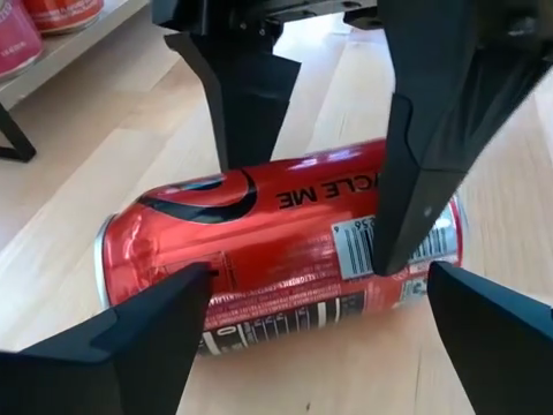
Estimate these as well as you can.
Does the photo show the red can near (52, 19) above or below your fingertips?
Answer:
above
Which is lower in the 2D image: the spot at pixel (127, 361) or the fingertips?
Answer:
the spot at pixel (127, 361)
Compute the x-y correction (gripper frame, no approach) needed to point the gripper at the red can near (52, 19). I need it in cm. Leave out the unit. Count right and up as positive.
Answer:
[-16.3, 9.2]
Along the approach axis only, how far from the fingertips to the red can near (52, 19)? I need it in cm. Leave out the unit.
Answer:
17.8
